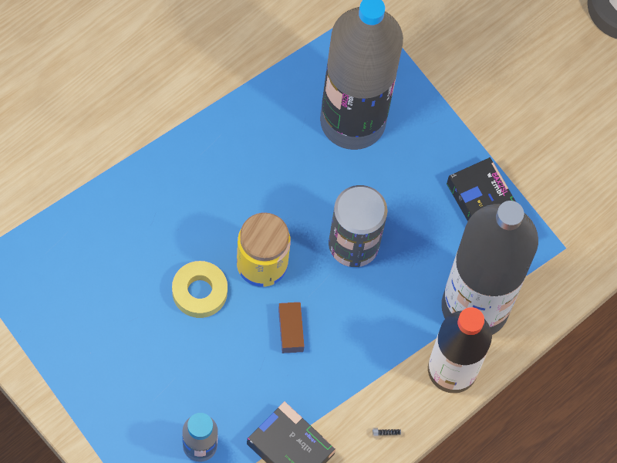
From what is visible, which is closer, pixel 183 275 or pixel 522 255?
pixel 522 255

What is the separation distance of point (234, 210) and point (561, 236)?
0.427m

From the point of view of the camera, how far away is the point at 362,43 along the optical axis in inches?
95.66

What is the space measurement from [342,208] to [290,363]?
0.211 m

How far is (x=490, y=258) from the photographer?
235.3 cm

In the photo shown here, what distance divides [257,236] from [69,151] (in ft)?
1.006

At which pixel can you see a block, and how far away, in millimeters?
[291, 327], 2550 millimeters

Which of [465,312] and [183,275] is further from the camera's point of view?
[183,275]

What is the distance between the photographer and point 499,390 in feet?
8.411

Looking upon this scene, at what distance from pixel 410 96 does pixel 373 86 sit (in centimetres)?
21.4

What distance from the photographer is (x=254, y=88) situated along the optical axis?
2.695 metres

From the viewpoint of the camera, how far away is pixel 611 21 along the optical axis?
272.2 cm

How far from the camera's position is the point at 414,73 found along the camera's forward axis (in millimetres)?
2716

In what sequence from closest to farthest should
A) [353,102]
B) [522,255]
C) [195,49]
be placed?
[522,255], [353,102], [195,49]

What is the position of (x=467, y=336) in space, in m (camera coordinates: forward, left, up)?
(2.403, -0.189, -0.124)

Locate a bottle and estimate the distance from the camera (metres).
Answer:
[200, 437], 2.426 metres

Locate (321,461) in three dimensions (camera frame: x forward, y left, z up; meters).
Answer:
(2.480, -0.016, -0.280)

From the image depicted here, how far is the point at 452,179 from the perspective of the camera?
2629 mm

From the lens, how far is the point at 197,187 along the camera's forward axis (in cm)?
263.7
